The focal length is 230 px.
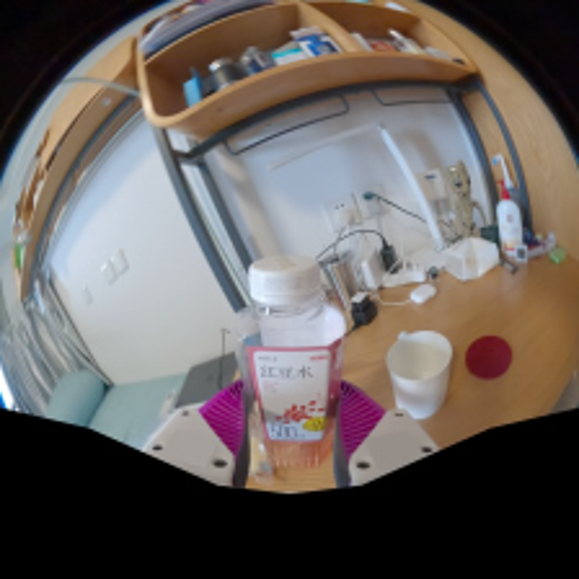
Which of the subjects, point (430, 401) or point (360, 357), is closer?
point (430, 401)

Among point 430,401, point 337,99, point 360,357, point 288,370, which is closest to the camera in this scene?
point 288,370

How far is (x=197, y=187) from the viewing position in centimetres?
55.0

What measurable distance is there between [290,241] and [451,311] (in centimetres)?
43.3

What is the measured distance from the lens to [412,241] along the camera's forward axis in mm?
579

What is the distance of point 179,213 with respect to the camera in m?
0.605

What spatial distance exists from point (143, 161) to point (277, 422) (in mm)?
819

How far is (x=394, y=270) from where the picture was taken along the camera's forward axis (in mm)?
517

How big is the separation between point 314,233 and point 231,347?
0.471m

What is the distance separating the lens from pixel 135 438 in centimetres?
55.2

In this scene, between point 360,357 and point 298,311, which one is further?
point 360,357

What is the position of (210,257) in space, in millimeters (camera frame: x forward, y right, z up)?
(414, -153, 60)

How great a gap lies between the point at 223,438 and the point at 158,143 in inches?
19.65

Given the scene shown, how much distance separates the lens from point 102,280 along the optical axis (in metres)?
0.722

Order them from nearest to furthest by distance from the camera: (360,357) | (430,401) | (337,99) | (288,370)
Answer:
1. (288,370)
2. (430,401)
3. (360,357)
4. (337,99)

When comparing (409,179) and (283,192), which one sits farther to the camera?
(283,192)

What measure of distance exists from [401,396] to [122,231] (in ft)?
2.995

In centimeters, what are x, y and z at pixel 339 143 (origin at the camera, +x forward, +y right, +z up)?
(49.4, 13.0, 38.1)

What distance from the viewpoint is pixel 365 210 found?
0.552m

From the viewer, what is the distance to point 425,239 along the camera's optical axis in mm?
568

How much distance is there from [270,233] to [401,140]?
0.470 meters

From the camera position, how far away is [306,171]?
0.531m

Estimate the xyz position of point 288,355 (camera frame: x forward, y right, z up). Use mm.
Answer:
(98, -1, -30)
